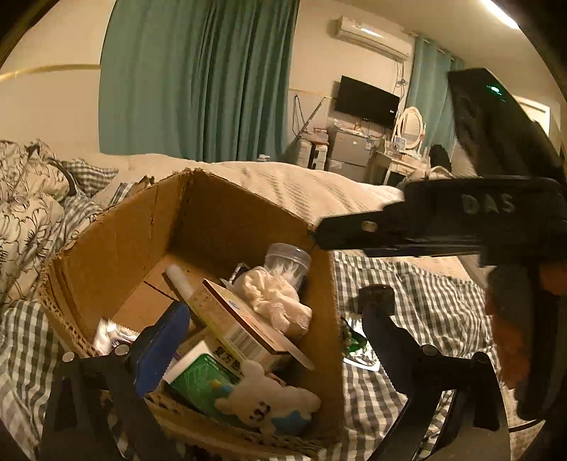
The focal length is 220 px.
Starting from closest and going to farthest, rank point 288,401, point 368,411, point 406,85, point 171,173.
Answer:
1. point 288,401
2. point 368,411
3. point 171,173
4. point 406,85

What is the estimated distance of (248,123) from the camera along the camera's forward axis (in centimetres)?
211.7

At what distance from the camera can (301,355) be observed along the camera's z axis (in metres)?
0.178

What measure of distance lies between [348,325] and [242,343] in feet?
0.613

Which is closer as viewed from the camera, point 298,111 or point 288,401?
point 288,401

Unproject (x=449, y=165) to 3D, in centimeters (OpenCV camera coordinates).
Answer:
(211.9, -94.1, 191.8)

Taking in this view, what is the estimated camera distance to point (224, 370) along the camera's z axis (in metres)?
0.159

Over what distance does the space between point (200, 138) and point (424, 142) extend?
104.06 inches

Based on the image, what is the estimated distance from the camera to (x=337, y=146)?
1.866 m

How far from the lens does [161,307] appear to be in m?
0.253

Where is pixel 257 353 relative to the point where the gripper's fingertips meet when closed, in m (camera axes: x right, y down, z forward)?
(-0.015, 0.052, 0.025)

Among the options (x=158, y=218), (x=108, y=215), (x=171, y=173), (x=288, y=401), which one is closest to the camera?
(x=288, y=401)

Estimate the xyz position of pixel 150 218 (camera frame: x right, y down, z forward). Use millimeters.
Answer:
(-151, -29, 230)

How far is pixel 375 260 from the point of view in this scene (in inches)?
17.22

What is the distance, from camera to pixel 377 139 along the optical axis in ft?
6.878

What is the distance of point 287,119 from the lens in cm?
206.1

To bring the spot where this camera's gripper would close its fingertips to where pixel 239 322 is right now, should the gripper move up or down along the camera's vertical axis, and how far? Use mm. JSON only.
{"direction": "down", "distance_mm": 32}

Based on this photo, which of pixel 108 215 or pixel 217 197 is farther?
pixel 217 197

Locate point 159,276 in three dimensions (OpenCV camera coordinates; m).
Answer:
(-0.171, 0.050, 0.286)

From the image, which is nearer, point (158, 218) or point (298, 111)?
point (158, 218)

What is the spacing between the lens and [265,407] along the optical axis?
11.7 cm

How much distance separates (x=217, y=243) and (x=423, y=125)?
2.779 metres

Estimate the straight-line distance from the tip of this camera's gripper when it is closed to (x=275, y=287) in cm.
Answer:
11.3

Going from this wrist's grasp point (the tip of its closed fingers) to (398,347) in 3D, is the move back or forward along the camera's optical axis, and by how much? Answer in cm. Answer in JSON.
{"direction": "back", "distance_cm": 6.0}

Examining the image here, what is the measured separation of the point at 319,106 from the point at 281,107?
40.6 centimetres

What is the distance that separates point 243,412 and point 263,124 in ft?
7.953

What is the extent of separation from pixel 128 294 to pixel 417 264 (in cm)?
59.0
